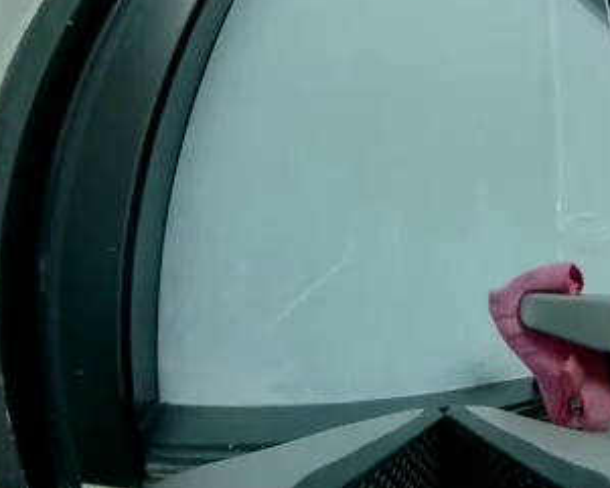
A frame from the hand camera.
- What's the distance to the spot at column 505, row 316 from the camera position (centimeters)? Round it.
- The depth is 18 cm.
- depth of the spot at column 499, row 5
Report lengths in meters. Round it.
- Roughly 0.28 m.
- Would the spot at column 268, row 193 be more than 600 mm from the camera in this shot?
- No
